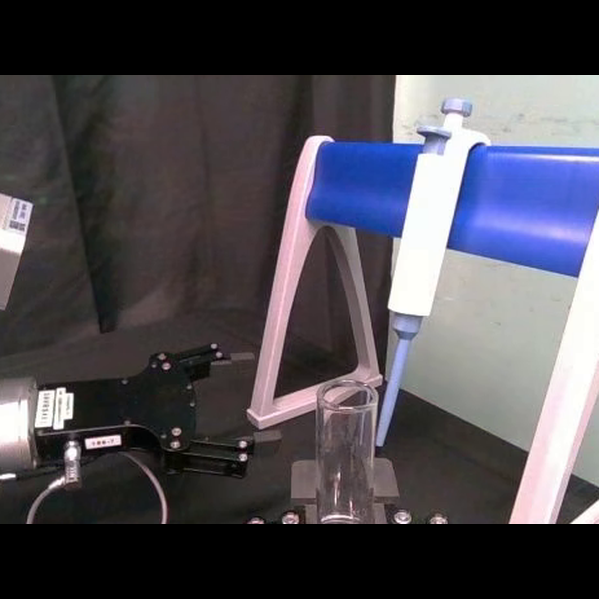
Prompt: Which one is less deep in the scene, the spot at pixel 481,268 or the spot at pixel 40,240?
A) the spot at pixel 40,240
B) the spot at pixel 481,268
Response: A

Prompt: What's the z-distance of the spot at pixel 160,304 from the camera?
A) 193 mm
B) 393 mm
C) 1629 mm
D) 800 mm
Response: D

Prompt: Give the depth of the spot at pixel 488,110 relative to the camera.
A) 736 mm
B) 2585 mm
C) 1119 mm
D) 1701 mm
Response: A

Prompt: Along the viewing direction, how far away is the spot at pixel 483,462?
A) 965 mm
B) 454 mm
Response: B

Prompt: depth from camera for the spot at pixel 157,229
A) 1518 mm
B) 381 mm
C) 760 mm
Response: C

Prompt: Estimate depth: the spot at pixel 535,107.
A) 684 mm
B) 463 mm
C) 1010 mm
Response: A

